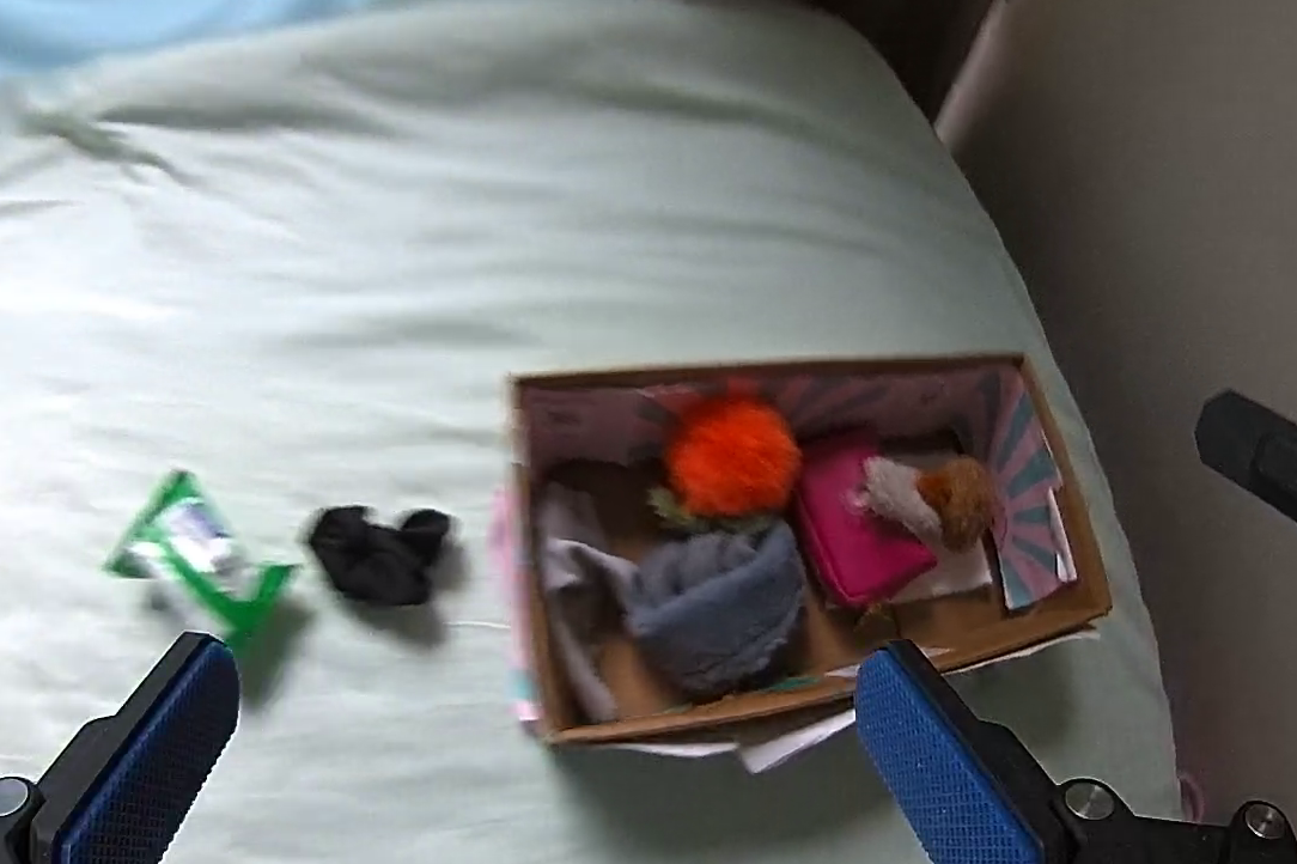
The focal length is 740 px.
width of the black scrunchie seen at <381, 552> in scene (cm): 4.8
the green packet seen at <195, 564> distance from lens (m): 0.358
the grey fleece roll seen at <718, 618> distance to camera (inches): 13.4
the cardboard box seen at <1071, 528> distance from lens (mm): 339
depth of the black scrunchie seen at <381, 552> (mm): 384
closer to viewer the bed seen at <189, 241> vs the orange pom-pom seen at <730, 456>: orange pom-pom
